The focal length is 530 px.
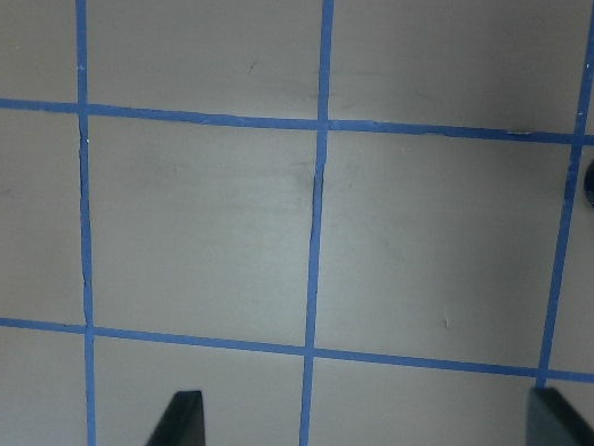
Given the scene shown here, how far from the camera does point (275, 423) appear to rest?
58.7 centimetres

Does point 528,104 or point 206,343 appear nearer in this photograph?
point 528,104

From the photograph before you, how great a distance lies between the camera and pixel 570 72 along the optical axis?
1.540ft

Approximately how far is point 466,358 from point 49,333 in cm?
45.1

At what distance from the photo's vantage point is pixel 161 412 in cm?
60.2

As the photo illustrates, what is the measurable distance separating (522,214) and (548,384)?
7.19 inches

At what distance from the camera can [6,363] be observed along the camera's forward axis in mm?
613

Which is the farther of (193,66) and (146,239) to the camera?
(146,239)

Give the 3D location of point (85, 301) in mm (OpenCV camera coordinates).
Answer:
(-228, 84, 584)

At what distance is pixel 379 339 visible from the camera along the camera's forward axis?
1.804 feet

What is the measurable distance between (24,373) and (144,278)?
0.188 meters

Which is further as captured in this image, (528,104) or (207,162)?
(207,162)

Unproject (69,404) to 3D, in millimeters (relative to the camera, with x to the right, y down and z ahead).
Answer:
(-257, 204, 615)

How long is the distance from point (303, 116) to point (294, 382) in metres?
0.282

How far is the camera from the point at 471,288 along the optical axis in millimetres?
525

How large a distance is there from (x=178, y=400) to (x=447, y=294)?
16.95 inches

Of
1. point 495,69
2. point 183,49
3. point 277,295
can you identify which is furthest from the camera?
point 277,295

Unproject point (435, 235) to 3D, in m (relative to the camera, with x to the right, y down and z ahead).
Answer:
(0.138, 0.012, 0.519)

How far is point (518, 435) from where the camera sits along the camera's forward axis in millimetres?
554

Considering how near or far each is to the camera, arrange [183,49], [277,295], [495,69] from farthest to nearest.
[277,295] > [183,49] > [495,69]

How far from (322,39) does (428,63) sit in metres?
0.102

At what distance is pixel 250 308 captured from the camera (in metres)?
0.561

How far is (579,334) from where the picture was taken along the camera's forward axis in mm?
521
